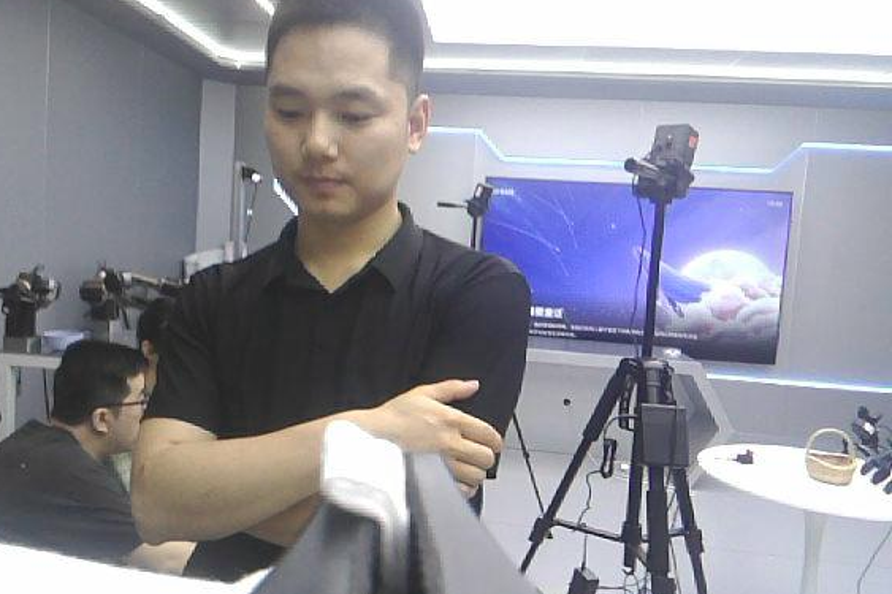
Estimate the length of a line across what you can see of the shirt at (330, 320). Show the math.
True size ~ 37.4 cm
Edges: (168, 324), (527, 316)
Size in pixels = sqrt((527 - 168)**2 + (324 - 316)**2) = 359 px
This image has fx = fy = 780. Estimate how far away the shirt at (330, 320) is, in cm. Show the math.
Distance from the camera = focal length * true size / size in pixels = 780 * 37.4 / 359 = 81.3 cm
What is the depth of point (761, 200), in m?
3.934
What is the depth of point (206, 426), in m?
0.776
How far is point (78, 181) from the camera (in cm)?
291.6
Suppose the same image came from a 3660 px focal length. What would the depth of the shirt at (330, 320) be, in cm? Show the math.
Distance from the camera = focal length * true size / size in pixels = 3660 * 37.4 / 359 = 381.3 cm
